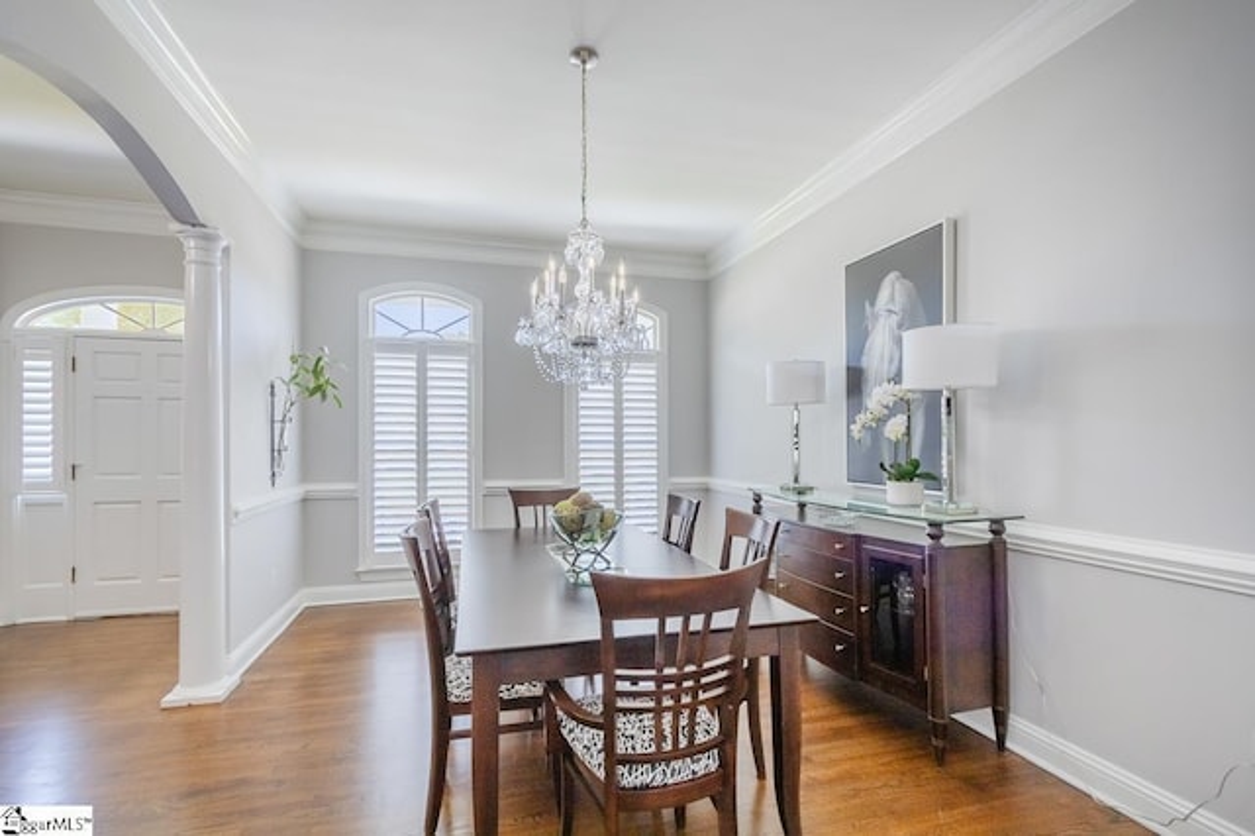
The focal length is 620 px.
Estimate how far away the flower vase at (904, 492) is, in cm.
298.8
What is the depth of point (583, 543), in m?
2.428
